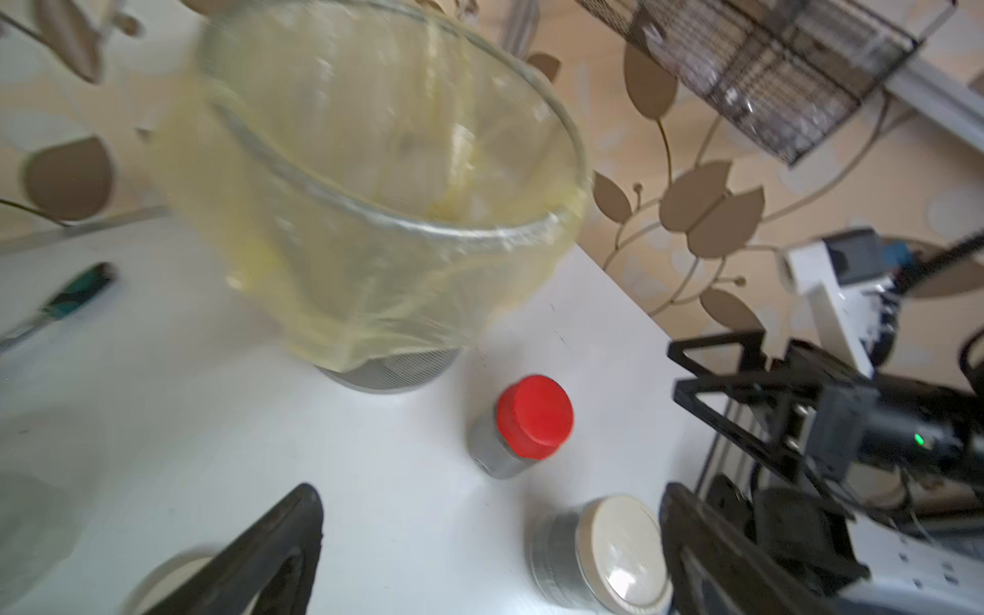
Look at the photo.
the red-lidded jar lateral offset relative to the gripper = 2.6 centimetres right
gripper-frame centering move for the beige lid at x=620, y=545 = 10.4 centimetres right, 19.8 centimetres down
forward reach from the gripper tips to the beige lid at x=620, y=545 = 10.4 centimetres
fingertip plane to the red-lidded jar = 16.0 centimetres
